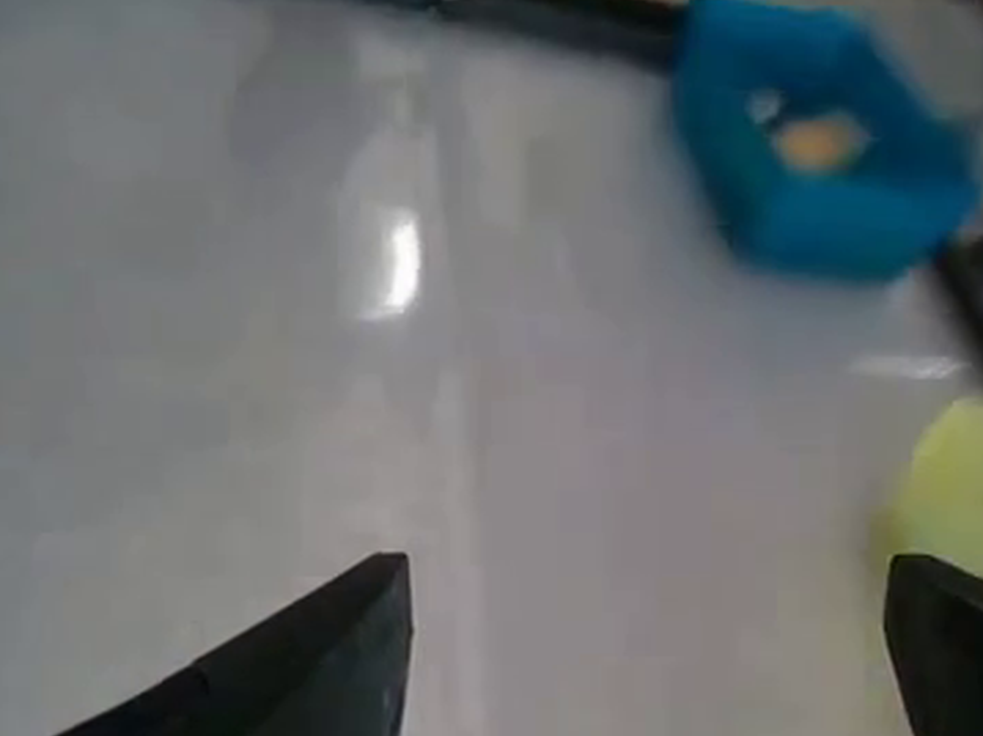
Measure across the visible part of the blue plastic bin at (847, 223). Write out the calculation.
Physical span: about 16.5 cm
Edges: (677, 117), (974, 171)
Span in pixels = sqrt((974 - 677)^2 + (171 - 117)^2) = 302 px
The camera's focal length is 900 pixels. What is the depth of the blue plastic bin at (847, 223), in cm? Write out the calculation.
Distance from the camera = focal length * physical span / span in pixels = 900 * 16.5 / 302 = 49.2 cm
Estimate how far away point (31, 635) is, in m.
0.260
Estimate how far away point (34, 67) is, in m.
0.416
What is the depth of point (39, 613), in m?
0.265
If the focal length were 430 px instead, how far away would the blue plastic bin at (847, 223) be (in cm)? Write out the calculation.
Distance from the camera = focal length * physical span / span in pixels = 430 * 16.5 / 302 = 23.5 cm
